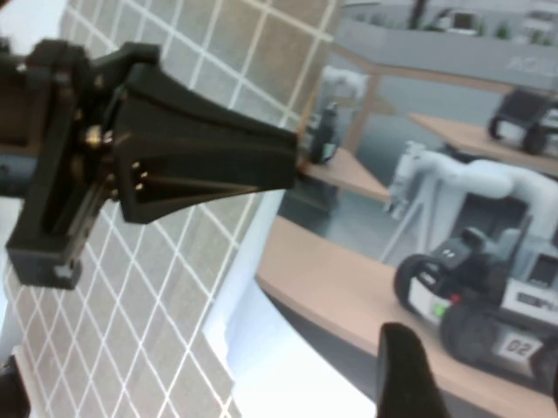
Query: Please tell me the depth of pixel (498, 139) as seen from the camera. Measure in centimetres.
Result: Somewhere near 16.8 cm.
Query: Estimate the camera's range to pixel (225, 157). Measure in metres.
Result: The camera is 0.194 m from pixel (225, 157).
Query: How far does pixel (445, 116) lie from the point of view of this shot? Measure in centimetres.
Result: It's roughly 18.2 cm from the lens.
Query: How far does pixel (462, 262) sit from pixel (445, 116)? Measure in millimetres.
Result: Around 50 mm, point to point.
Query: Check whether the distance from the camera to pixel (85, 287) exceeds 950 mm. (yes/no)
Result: no
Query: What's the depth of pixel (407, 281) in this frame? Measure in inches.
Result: It's about 7.5 in away.
